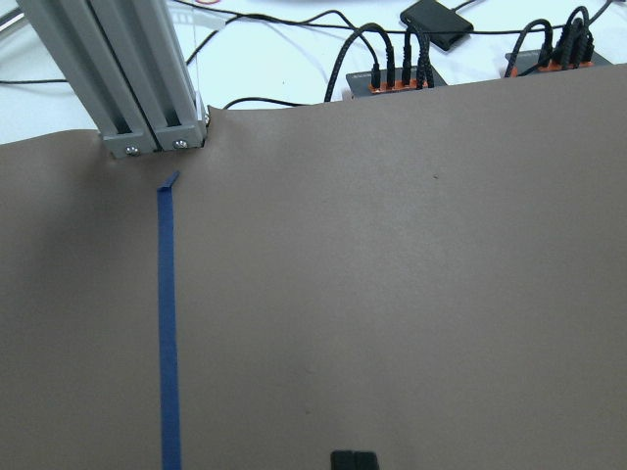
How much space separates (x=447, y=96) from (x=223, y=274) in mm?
217

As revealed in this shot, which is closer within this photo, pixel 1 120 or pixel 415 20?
pixel 1 120

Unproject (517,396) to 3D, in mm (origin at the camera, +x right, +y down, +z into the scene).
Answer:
(115, 92, 256)

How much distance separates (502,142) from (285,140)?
0.16 metres

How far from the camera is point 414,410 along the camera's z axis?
252mm

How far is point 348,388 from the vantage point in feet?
0.84

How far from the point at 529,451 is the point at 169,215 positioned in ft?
0.84

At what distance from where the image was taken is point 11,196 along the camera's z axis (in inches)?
12.13

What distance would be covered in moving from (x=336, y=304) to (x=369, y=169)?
101mm

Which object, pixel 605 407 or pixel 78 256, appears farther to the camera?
pixel 78 256

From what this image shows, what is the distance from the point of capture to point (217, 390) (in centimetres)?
25.6

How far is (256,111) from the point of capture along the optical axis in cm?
33.9

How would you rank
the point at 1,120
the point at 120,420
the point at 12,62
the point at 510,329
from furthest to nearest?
the point at 12,62 > the point at 1,120 > the point at 510,329 > the point at 120,420

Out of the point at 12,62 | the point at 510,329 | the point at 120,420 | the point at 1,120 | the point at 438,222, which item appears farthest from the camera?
the point at 12,62

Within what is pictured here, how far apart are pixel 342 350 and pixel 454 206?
0.12 meters

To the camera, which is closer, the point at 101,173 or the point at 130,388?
the point at 130,388

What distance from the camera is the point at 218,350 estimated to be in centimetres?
26.5

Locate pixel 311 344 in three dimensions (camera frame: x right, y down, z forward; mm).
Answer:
(-2, 65, 267)

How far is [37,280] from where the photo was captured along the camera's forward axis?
0.28 meters

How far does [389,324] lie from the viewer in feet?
0.90

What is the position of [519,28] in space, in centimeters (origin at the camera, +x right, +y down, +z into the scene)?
(24.0, -24.0, 52.9)

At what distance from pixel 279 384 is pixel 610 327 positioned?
201 millimetres

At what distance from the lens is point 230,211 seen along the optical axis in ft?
1.00
